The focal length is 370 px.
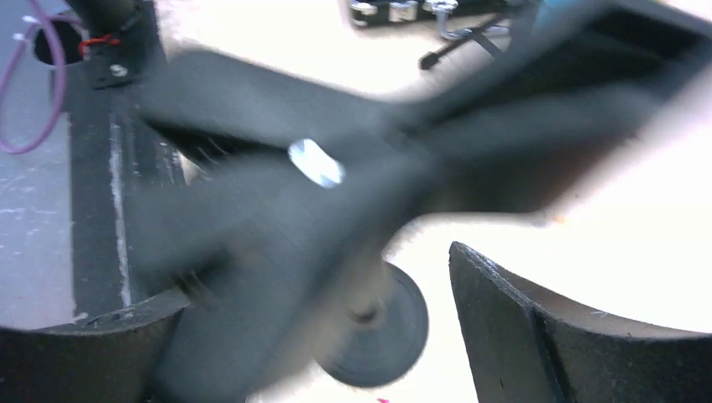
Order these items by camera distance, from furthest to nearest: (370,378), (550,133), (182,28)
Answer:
(182,28) > (370,378) > (550,133)

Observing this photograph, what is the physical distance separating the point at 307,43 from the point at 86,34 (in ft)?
0.89

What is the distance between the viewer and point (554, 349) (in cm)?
6.8

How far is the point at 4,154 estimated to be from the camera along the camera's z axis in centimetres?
38.8

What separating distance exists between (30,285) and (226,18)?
0.36 m

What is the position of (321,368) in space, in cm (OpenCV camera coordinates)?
(-3.6, 14.2, 31.7)

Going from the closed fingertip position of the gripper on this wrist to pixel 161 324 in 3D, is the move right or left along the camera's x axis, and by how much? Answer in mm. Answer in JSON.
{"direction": "left", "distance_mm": 37}

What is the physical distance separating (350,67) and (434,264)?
0.814 ft

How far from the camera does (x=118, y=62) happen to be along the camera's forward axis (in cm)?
42.6

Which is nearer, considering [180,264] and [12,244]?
[180,264]

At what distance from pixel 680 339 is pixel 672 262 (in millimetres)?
397

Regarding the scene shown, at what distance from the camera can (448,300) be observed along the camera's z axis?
0.33m

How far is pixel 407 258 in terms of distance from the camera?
13.72 inches

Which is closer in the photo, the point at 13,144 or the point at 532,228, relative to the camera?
the point at 532,228

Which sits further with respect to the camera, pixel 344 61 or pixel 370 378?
pixel 344 61

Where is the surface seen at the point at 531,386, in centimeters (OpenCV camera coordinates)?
(3.6, 3.9, 7.7)

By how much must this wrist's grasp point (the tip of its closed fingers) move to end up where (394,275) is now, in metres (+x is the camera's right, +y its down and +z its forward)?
(0.031, 0.038, 0.190)

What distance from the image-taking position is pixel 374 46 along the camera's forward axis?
440 mm

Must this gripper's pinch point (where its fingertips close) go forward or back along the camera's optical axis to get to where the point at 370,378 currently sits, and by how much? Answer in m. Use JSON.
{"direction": "forward", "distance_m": 0.162}

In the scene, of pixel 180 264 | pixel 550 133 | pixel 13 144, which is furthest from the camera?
pixel 13 144

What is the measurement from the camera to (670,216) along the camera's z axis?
0.36 m

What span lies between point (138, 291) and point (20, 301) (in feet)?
0.35

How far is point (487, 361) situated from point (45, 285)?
1.341 feet

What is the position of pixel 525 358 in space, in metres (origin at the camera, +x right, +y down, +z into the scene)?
(0.036, 0.034, 0.081)

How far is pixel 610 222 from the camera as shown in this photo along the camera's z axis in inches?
14.04

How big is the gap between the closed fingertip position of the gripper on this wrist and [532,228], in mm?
267

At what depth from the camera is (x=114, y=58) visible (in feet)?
1.40
